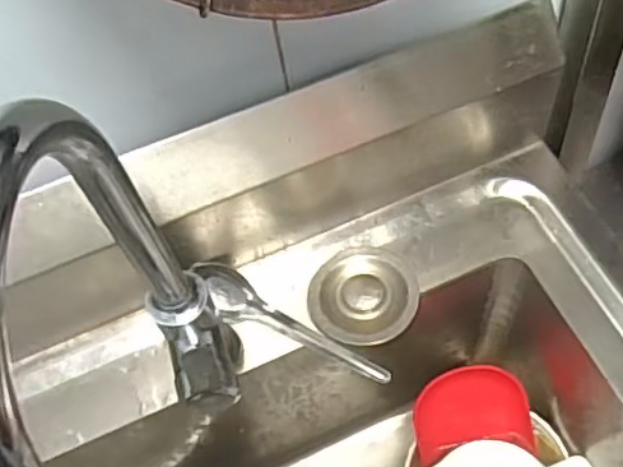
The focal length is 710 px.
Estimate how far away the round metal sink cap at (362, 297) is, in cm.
54.6
